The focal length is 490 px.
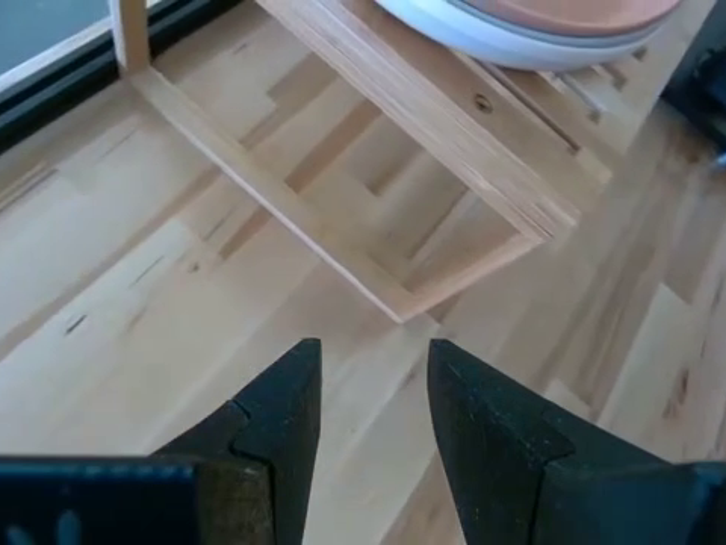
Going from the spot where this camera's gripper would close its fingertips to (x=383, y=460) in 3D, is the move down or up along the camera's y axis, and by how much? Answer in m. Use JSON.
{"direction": "down", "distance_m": 0.094}

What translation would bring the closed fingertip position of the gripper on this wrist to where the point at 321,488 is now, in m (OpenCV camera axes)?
(-0.028, 0.104, 0.169)

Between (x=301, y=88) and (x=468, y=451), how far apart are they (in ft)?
1.119

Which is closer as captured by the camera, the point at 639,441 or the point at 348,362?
the point at 348,362

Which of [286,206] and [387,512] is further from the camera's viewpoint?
[286,206]

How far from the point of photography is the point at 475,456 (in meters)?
0.081

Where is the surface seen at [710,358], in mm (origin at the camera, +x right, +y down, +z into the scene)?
(288, 71, 418)

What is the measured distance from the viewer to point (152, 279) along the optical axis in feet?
0.937

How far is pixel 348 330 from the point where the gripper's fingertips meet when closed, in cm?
20.9

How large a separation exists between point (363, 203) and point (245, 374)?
0.148m

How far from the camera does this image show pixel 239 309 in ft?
0.978

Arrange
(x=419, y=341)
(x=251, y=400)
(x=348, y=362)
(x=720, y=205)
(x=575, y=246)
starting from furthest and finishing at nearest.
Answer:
(x=720, y=205)
(x=575, y=246)
(x=419, y=341)
(x=348, y=362)
(x=251, y=400)

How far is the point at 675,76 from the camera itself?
511mm

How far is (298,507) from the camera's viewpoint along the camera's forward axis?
7.4 cm

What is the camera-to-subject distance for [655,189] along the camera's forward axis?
0.470 m

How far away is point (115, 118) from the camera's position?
0.311 m

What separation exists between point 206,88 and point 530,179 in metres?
0.254

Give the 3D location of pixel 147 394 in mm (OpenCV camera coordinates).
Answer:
(-120, 67, 264)

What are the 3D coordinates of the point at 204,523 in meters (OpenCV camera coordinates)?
(-0.012, 0.019, 0.036)

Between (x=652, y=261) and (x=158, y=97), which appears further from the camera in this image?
(x=652, y=261)

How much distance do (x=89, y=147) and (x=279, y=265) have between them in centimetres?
14.0

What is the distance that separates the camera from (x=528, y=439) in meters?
0.066

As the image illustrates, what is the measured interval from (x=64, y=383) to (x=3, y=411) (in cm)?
3.0

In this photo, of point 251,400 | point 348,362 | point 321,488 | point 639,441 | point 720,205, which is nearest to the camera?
point 251,400

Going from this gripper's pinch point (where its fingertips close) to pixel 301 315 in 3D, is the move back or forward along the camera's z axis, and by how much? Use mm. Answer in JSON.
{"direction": "forward", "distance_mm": 200}

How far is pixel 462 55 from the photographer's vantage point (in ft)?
0.623

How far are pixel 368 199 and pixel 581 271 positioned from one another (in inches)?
7.31
